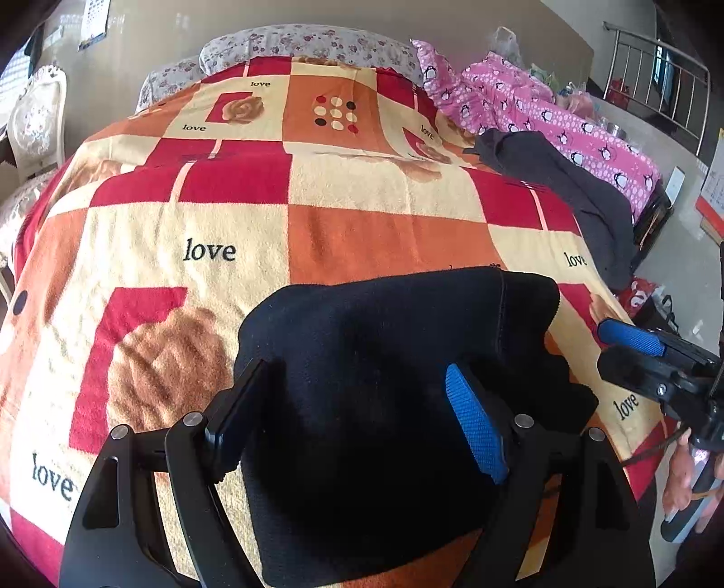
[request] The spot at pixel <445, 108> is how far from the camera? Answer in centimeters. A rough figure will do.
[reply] 82 centimeters
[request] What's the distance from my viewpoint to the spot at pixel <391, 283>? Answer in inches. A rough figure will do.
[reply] 5 inches
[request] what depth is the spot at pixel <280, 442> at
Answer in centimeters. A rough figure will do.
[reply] 10 centimeters
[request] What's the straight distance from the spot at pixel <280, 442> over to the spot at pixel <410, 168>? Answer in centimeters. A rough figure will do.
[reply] 33 centimeters
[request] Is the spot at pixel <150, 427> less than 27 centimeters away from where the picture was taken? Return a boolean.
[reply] true
